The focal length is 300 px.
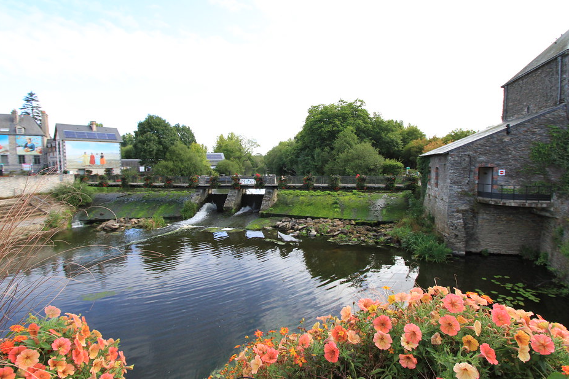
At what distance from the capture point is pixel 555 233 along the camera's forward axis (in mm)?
10910

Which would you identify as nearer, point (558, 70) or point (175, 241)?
point (558, 70)

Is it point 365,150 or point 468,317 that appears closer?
point 468,317

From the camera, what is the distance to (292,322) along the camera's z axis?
8.40m

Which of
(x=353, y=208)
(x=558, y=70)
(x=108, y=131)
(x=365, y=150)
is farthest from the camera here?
(x=108, y=131)

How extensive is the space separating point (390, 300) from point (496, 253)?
1340 cm

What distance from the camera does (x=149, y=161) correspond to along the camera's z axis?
138 feet

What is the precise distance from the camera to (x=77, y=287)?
11165mm

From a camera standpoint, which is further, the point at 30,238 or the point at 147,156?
the point at 147,156

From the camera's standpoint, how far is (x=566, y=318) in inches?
319

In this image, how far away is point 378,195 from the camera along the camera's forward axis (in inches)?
872

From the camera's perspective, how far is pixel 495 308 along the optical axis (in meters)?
2.72

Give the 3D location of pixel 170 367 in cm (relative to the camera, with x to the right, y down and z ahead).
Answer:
(-257, 404, 684)

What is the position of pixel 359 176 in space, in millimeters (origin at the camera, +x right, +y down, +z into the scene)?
(6156, -1057, 23912)

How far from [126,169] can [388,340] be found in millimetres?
37046

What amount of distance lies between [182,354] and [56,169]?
549 cm

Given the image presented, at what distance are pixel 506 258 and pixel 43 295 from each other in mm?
17814

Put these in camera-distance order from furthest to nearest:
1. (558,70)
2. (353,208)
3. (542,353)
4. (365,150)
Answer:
(365,150) → (353,208) → (558,70) → (542,353)

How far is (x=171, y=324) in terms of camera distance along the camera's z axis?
8.61 m

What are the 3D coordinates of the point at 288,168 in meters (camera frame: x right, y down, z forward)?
(0.59, -2.83, 39.87)

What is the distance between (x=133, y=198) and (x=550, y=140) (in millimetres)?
28902

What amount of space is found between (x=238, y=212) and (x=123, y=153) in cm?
4433

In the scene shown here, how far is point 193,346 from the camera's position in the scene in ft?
24.9
